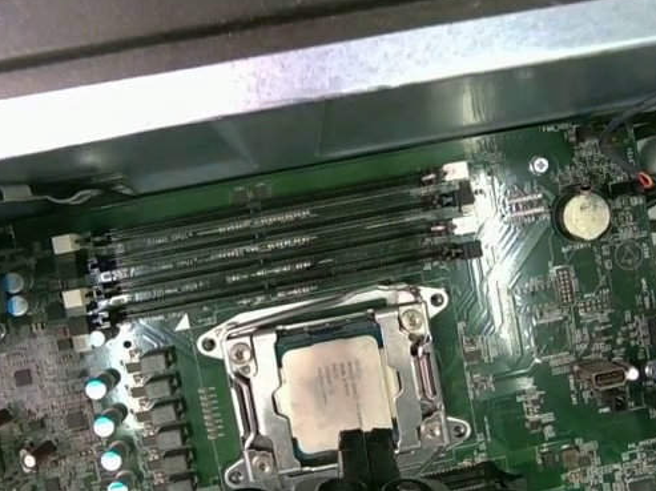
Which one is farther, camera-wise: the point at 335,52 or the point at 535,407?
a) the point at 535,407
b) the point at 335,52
a
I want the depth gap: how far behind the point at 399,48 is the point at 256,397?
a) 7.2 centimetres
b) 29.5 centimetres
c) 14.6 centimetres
c
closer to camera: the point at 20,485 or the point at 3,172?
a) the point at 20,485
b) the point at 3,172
b
